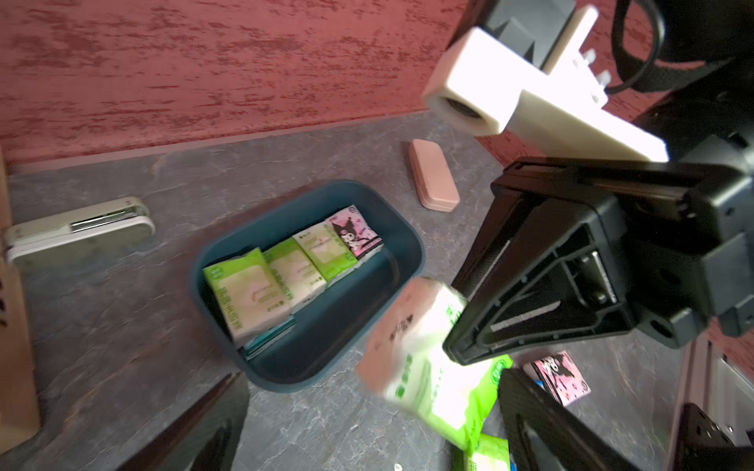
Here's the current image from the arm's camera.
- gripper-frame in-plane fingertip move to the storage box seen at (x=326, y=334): 5.5 centimeters left; 14.7 centimeters down
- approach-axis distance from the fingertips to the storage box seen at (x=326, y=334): 16.2 centimeters
